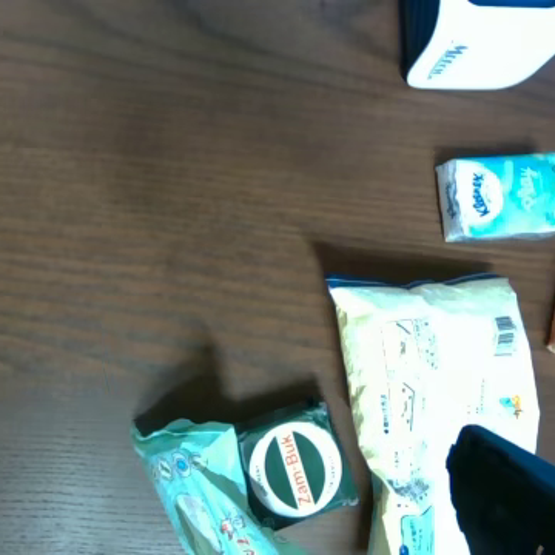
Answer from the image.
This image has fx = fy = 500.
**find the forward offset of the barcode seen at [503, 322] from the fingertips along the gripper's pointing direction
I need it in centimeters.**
It's 18.2 cm.

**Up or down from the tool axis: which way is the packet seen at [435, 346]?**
To aim directly at the packet seen at [435, 346], the end effector must shift, in its own frame, down.

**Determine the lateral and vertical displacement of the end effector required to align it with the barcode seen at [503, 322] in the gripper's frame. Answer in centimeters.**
Aligning the claw with the barcode seen at [503, 322] in the gripper's own frame takes 17.7 cm to the right and 8.1 cm down.

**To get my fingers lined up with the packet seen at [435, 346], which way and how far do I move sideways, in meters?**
0.128 m to the right or so.

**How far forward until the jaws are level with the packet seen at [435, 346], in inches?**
Still 6.3 in.

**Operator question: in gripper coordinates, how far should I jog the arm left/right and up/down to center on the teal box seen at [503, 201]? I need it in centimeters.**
Move the gripper 19.1 cm to the right and 2.3 cm down.

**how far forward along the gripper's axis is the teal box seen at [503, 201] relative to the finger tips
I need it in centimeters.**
23.6 cm along the approach axis.

